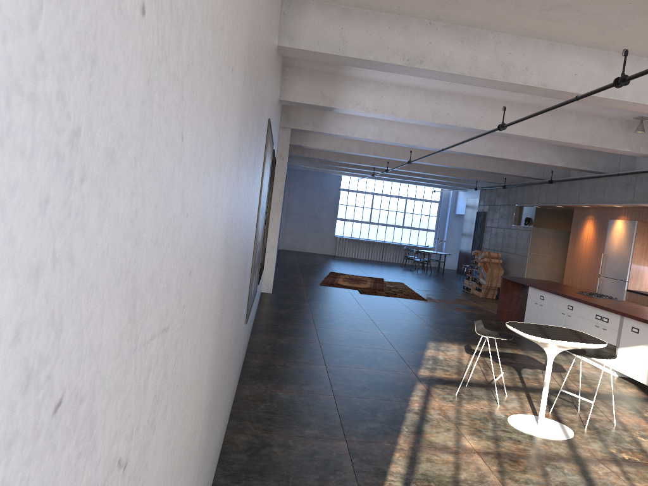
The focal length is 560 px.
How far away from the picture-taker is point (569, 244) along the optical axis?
1382 cm

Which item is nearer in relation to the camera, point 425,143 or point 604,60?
point 604,60

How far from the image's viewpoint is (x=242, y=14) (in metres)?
2.20

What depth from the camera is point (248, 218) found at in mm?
4191

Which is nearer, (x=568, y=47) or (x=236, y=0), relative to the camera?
(x=236, y=0)

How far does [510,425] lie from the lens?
17.8 feet

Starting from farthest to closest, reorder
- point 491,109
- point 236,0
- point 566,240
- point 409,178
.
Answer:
point 409,178 → point 566,240 → point 491,109 → point 236,0

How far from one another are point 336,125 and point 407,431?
7.96 metres

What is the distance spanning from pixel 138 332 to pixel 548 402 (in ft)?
20.2

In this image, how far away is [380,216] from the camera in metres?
25.3

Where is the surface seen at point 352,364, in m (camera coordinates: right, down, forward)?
(0.05, 1.36, 6.97)

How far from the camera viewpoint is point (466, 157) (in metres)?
14.9

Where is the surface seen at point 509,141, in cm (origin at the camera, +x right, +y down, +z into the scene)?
(349, -245, 1208)

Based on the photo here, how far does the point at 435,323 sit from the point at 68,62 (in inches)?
407

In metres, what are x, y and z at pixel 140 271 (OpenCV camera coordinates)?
(-0.38, 0.03, 1.03)

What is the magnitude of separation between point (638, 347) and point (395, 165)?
11.1m

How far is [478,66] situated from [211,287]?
4765 mm

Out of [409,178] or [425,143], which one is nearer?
[425,143]

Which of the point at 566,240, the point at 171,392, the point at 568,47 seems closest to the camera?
the point at 171,392

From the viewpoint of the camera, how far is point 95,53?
2.23 ft

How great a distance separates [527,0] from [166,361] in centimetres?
499

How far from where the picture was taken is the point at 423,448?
4.61 metres

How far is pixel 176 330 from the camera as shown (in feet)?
4.96
